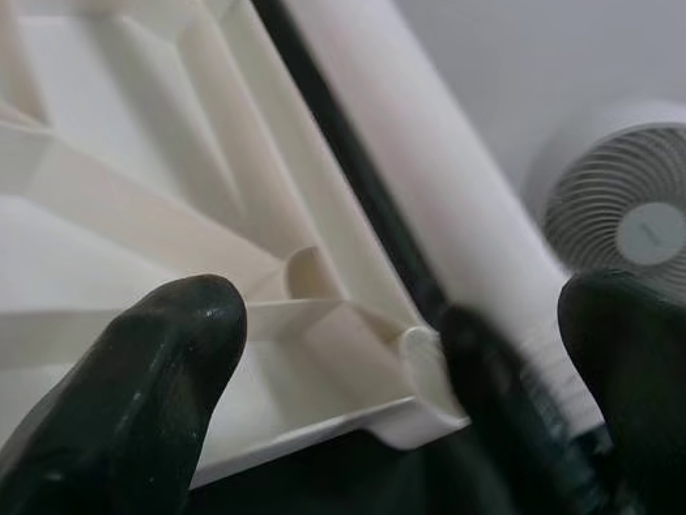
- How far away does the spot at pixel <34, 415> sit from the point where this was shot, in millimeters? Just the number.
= 61
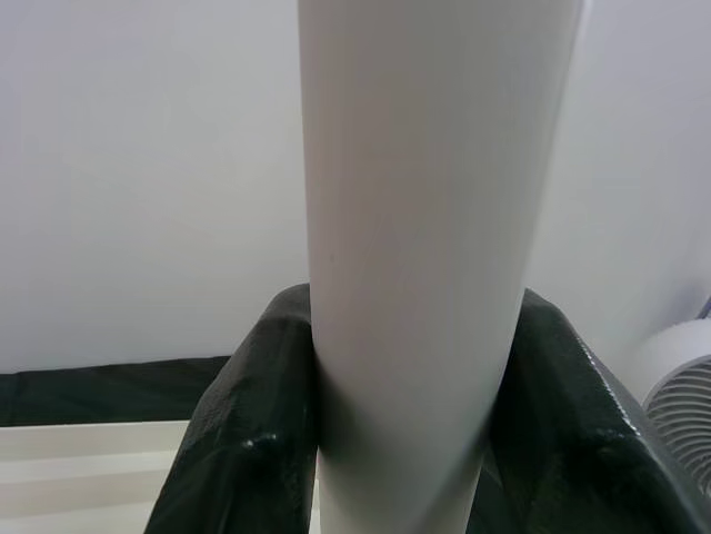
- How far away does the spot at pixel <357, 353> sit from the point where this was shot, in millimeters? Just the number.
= 62
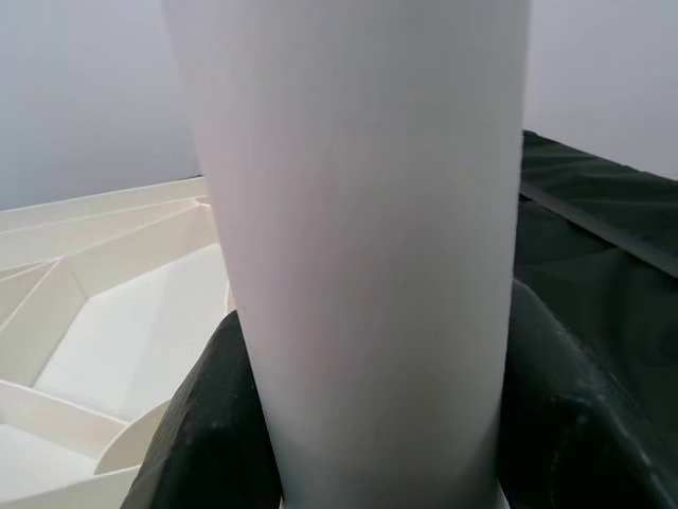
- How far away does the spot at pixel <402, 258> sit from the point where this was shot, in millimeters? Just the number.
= 52
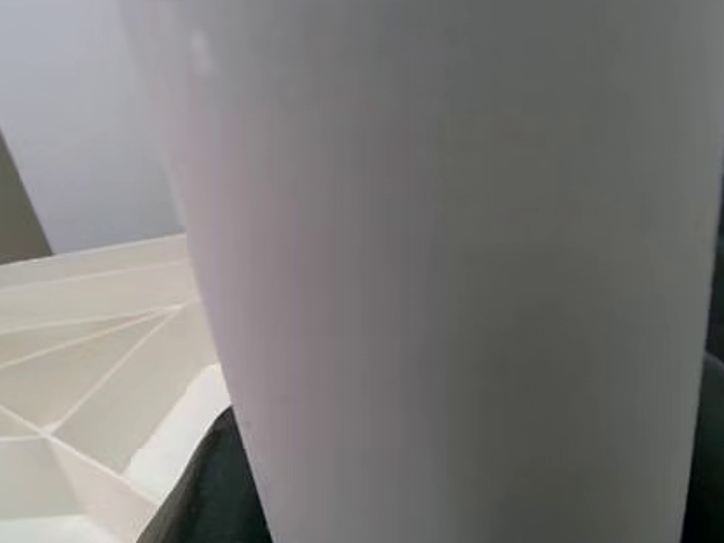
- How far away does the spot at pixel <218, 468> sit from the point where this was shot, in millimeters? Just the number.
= 66
